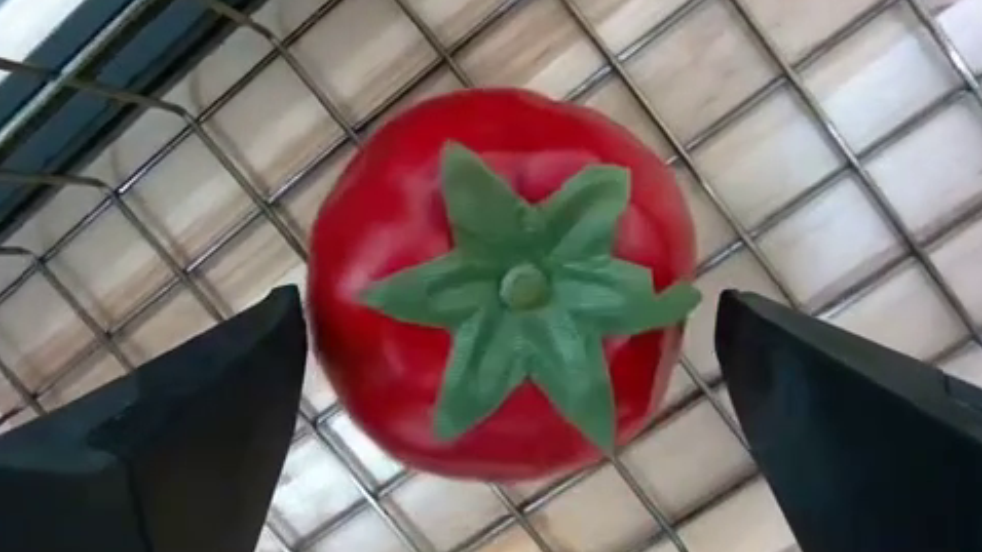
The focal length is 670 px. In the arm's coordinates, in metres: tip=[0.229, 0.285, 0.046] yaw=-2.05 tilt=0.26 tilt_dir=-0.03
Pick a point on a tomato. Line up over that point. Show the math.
Tomato: pixel (502, 282)
Going straight down, the gripper lands at: (517, 317)
Gap right in the image ≈ -0.001 m
Gap up in the image ≈ 0.009 m
Image right, in the arm's axes = (cos(yaw), sin(yaw)) = (cos(-2.05), sin(-2.05)) = (-0.461, -0.887)
Image up, in the arm's axes = (-sin(yaw), cos(yaw)) = (0.887, -0.461)
Move = gap right × image right + gap up × image up = -0.001 × (-0.461, -0.887) + 0.009 × (0.887, -0.461) = (0.008, -0.003) m
Target = tip + move = (0.229, 0.285) + (0.008, -0.003) = (0.237, 0.282) m
Distance to move = √(0.008² + (-0.003)²) = 0.009 m
Already lined up (within 0.02 m)? 0.009 < 0.02, so yes
